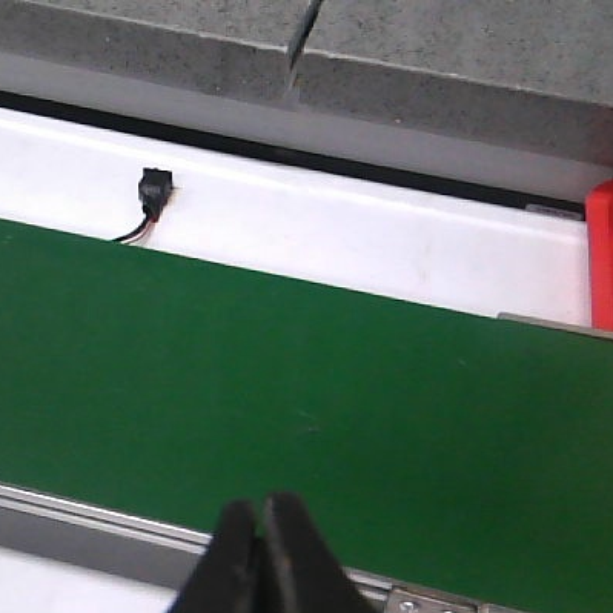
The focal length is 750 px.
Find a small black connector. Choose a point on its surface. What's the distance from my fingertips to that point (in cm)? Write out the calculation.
Where the fingertips would meet: at (269, 557), depth: about 11.7 cm
Small black connector: at (155, 188), depth: about 49.8 cm
Ahead = object depth - fingertip depth = 49.8 - 11.7 = 38.1 cm
Right of the fingertips: about -7.3 cm
Down from the fingertips: about -14.1 cm
Total distance = sqrt(ahead^2 + right^2 + down^2) = sqrt(38.1^2 + (-7.3)^2 + (-14.1)^2) = 41.3 cm
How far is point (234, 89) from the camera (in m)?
0.494
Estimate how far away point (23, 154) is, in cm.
53.0
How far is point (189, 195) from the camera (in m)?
0.514
